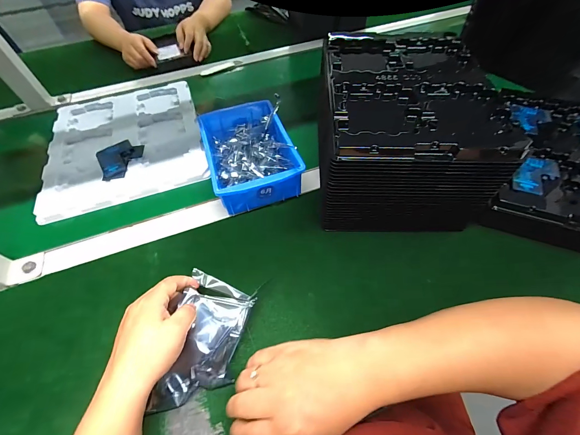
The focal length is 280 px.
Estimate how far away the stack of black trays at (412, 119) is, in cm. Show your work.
Edge pixels: (318, 139), (530, 139)
Actual size ≈ 31.0 cm
Apparent size = 530 - 318 = 212 px
Depth = focal length * actual size / apparent size = 280 * 31.0 / 212 = 40.9 cm
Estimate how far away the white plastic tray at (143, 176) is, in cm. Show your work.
Edge pixels: (33, 208), (207, 161)
Actual size ≈ 35.1 cm
Apparent size = sqrt((207 - 33)^2 + (208 - 161)^2) = 180 px
Depth = focal length * actual size / apparent size = 280 * 35.1 / 180 = 54.6 cm
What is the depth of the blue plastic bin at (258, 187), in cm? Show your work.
Edge pixels: (239, 104), (266, 206)
Actual size ≈ 17.5 cm
Apparent size = sqrt((266 - 239)^2 + (206 - 104)^2) = 106 px
Depth = focal length * actual size / apparent size = 280 * 17.5 / 106 = 46.2 cm
